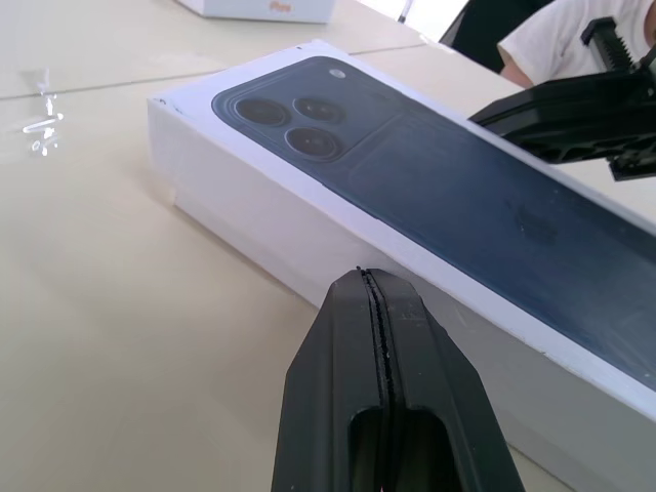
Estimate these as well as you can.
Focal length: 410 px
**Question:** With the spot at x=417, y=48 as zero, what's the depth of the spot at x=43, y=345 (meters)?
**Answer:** About -0.432 metres.

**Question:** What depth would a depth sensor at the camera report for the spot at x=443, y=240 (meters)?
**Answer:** About 0.106 metres.

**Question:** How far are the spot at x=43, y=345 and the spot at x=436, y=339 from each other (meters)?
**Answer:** About 0.090 metres.

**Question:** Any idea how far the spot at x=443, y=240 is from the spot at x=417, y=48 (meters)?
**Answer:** About 0.502 metres.

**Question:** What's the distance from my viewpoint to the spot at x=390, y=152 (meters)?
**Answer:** About 0.132 metres.

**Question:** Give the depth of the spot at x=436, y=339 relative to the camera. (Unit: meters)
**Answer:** About 0.070 metres.

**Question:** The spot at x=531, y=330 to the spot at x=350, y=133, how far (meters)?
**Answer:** About 0.080 metres.

